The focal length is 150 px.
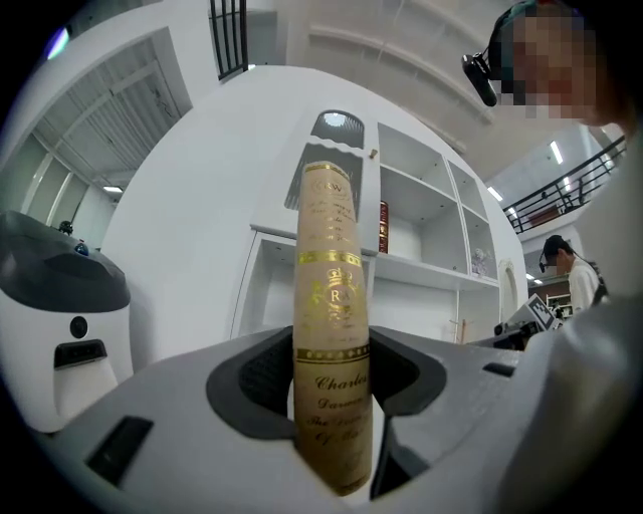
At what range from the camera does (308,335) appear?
67 millimetres

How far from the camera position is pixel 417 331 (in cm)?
58.4

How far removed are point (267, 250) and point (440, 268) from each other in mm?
498

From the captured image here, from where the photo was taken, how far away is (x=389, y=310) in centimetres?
58.3

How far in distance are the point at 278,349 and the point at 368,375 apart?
5.0 centimetres

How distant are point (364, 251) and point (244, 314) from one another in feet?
0.975

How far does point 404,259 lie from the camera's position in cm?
36.7

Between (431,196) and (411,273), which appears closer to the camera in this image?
(411,273)

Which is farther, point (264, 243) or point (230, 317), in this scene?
point (264, 243)

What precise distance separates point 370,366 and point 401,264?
1.178 feet

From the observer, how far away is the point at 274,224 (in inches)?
12.37

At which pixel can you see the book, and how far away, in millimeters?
(331, 302), 71 millimeters

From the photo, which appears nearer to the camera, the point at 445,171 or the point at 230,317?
the point at 230,317

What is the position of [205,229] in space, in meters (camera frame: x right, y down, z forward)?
(-0.469, -0.105, 0.510)

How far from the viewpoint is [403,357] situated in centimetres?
5.0

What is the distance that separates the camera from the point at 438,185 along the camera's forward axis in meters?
0.603

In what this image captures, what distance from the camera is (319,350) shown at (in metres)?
0.064

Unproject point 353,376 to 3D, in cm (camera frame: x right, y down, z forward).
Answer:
(1.4, 6.0, 6.2)
